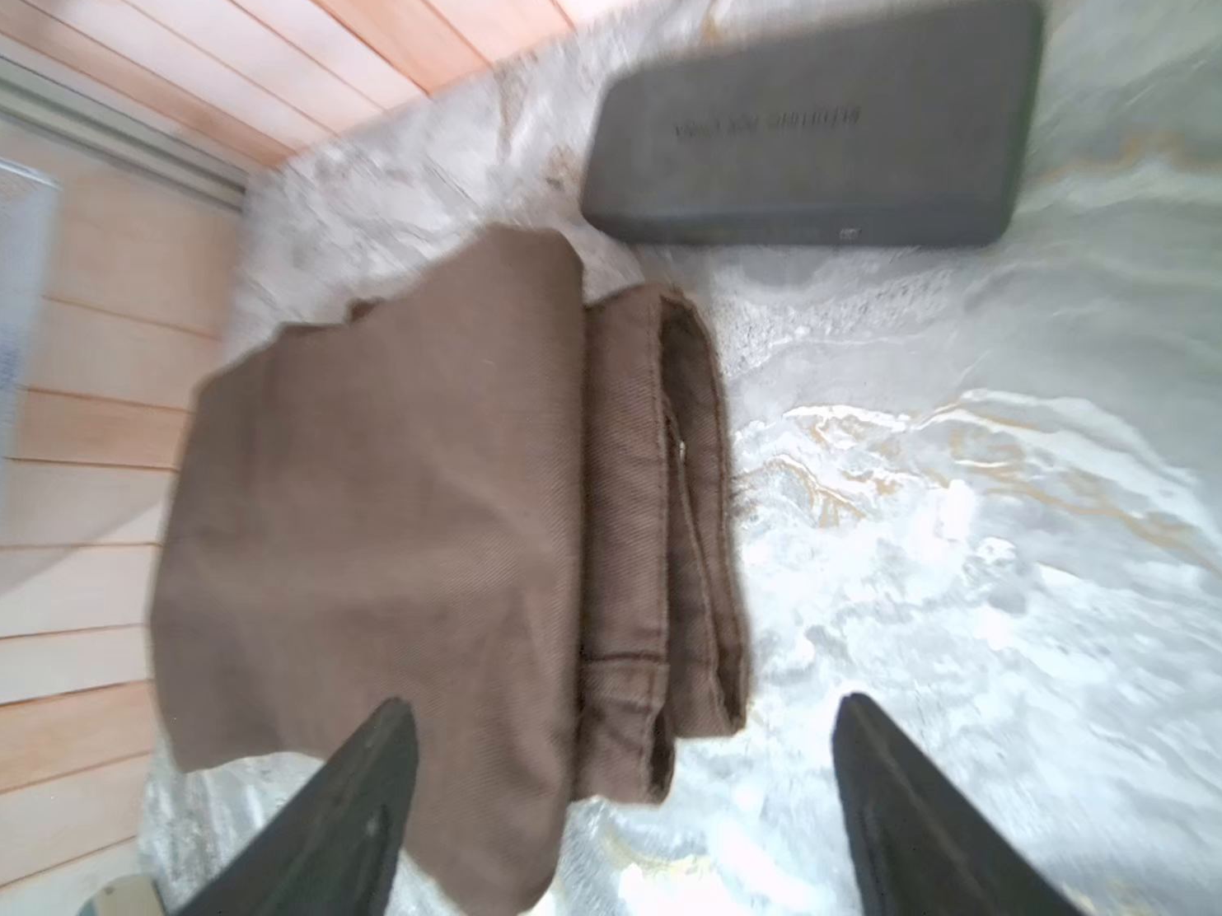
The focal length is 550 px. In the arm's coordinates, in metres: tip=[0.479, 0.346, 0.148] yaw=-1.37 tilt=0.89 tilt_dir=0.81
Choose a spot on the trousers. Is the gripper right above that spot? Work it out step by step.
Trousers: pixel (380, 527)
Going straight down, the gripper lands at: (818, 633)
Offset right in the image ≈ -0.171 m
Offset up in the image ≈ 0.037 m
Image right, in the arm's axes = (cos(yaw), sin(yaw)) = (cos(-1.37), sin(-1.37)) = (0.199, -0.980)
Image up, in the arm's axes = (-sin(yaw), cos(yaw)) = (0.980, 0.199)
Move = offset right * image right + offset up * image up = -0.171 * (0.199, -0.980) + 0.037 * (0.980, 0.199) = (0.002, 0.175) m
Goal = tip + move = (0.479, 0.346) + (0.002, 0.175) = (0.481, 0.521) m
Distance to move = sqrt(0.002^2 + 0.175^2) = 0.175 m
Lined up (within 0.02 m)? 0.175 >= 0.02, so no
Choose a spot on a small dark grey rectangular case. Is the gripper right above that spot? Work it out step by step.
Small dark grey rectangular case: pixel (808, 123)
Going straight down, the gripper lands at: (818, 633)
Offset right in the image ≈ 0.021 m
Offset up in the image ≈ 0.160 m
Image right, in the arm's axes = (cos(yaw), sin(yaw)) = (cos(-1.37), sin(-1.37)) = (0.199, -0.980)
Image up, in the arm's axes = (-sin(yaw), cos(yaw)) = (0.980, 0.199)
Move = offset right * image right + offset up * image up = 0.021 * (0.199, -0.980) + 0.160 * (0.980, 0.199) = (0.161, 0.011) m
Goal = tip + move = (0.479, 0.346) + (0.161, 0.011) = (0.640, 0.357) m
Distance to move = sqrt(0.161^2 + 0.011^2) = 0.161 m
Lined up (within 0.02 m)? 0.161 >= 0.02, so no
